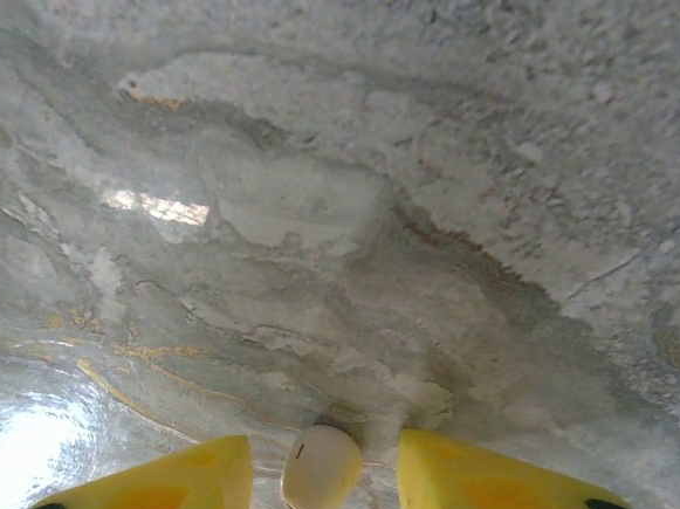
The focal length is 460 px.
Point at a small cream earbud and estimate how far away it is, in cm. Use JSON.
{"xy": [324, 461], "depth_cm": 8.8}
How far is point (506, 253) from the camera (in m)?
0.064
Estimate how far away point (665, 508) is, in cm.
9.4
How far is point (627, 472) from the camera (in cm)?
8.9
